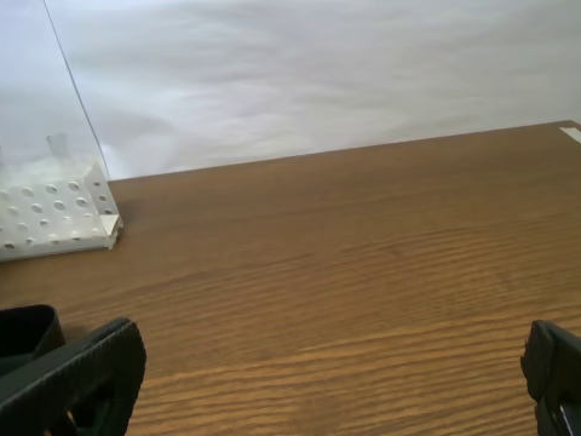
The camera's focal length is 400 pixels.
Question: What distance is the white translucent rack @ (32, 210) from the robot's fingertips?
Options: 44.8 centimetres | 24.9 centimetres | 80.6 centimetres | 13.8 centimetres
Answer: 44.8 centimetres

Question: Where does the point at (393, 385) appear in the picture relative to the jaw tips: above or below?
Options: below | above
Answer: below

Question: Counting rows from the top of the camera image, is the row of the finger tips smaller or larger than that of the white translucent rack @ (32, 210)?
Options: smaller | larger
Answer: larger

